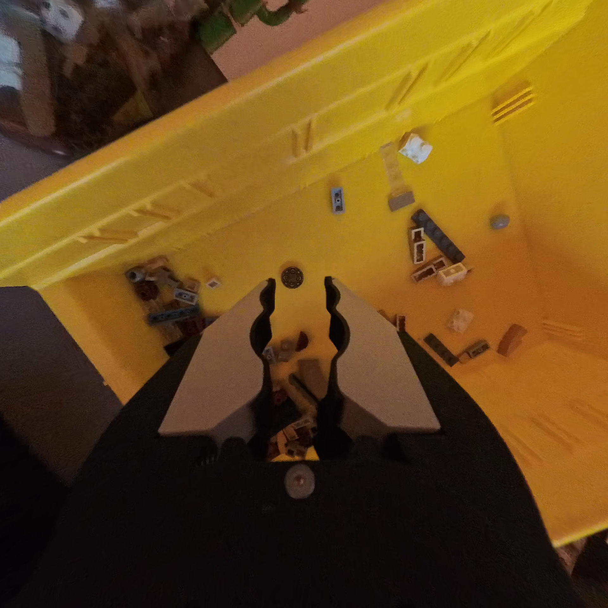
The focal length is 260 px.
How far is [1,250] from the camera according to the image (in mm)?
87

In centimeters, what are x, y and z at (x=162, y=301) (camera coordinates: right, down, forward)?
(-9.9, -0.2, 17.8)

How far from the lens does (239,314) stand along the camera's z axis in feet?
0.342

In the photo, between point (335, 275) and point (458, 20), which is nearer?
point (458, 20)

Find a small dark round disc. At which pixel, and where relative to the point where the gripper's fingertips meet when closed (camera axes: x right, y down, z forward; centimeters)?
(292, 277), offset (-0.6, -0.5, 2.5)

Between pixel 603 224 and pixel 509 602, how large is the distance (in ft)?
0.613

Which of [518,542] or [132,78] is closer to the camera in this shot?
[518,542]

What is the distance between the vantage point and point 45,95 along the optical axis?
0.118 metres

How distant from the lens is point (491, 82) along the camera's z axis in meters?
0.140

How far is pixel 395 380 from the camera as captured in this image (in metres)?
0.076

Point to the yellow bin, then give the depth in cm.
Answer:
(230, 138), 8.4 cm

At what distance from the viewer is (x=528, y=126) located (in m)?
0.149

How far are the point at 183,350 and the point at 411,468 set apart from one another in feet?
0.243

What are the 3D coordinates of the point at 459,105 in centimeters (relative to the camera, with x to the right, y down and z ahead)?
(9.4, -12.0, 15.4)

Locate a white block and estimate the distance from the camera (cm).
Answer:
(415,148), 15.7 cm

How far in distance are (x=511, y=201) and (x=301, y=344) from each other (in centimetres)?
17.5

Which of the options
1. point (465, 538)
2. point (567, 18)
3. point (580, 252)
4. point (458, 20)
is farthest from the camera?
point (580, 252)

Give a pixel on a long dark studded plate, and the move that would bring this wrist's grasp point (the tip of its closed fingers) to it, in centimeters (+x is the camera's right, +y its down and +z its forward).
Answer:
[437,235], offset (9.2, -3.3, 2.0)

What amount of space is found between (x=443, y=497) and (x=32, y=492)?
30.7 centimetres

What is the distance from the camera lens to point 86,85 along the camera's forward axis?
0.123 m

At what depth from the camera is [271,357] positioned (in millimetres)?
188
